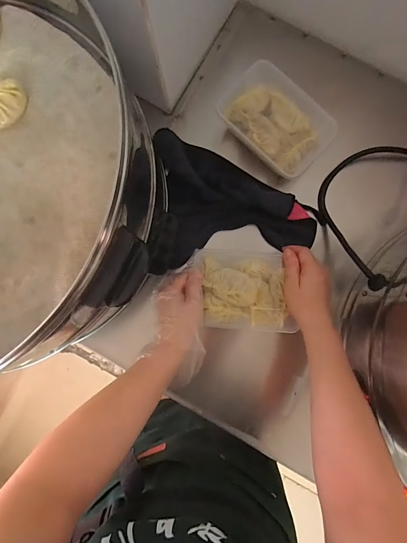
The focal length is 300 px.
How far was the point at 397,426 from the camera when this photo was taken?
14.27 inches

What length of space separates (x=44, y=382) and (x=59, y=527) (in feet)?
3.797

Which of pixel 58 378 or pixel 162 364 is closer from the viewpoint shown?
pixel 162 364

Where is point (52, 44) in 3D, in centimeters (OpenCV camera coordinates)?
(-19.4, -29.2, 38.5)

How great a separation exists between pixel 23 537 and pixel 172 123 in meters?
0.554

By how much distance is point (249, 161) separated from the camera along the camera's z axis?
21.37 inches

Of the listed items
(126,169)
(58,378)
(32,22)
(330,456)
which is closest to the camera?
(126,169)

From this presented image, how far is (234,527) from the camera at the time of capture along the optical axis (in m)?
0.332

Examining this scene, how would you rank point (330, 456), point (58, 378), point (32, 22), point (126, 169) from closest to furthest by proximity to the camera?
point (126, 169), point (330, 456), point (32, 22), point (58, 378)

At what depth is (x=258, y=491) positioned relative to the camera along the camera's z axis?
466mm

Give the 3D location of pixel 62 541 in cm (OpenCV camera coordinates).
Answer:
(-13.1, 25.2, 27.8)

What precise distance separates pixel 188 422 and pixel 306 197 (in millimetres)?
505

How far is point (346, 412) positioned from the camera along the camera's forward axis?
0.332m

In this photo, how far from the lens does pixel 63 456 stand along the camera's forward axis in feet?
0.980

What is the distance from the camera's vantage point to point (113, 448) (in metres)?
0.333

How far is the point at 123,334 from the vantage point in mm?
703

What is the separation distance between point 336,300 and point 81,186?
18.20 inches

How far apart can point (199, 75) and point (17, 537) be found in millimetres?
640

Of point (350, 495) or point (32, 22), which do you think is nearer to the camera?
point (350, 495)

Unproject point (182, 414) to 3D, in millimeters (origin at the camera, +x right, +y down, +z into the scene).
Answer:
(-45, 310, 647)

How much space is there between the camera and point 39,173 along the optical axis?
39.2cm

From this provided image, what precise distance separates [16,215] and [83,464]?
31.0cm

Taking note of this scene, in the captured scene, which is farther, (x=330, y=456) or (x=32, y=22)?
(x=32, y=22)
